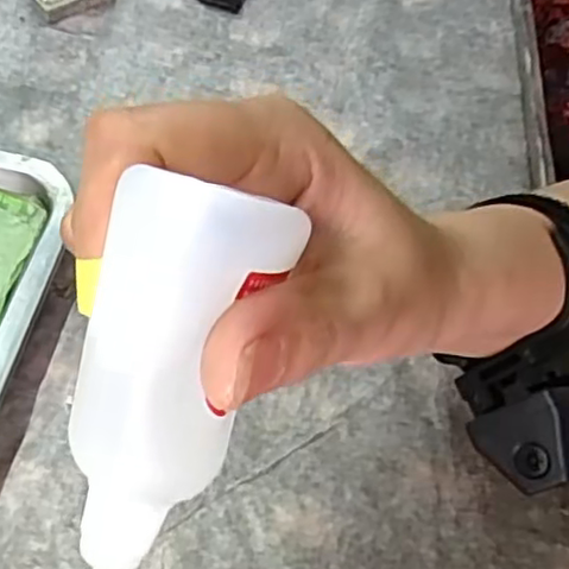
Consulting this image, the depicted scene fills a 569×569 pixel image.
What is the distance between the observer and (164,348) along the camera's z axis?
0.129 meters

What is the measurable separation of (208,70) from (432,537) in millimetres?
280

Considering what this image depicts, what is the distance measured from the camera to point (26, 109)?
0.402 m

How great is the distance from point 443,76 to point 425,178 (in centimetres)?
8.4

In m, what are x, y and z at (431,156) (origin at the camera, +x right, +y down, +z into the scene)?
(0.077, -0.069, 0.419)

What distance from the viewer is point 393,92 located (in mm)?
442

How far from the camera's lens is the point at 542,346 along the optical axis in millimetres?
276

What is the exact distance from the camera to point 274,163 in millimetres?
157

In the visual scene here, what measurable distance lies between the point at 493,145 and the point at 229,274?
32.9 centimetres

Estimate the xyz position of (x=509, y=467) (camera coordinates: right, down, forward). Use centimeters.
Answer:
(7.3, 6.0, 26.6)

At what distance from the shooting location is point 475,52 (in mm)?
476

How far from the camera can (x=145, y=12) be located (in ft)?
1.526

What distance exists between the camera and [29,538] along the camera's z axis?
27.5cm

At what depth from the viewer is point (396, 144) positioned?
0.420 m

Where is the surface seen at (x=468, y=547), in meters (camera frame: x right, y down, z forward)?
(0.067, 0.098, 0.298)
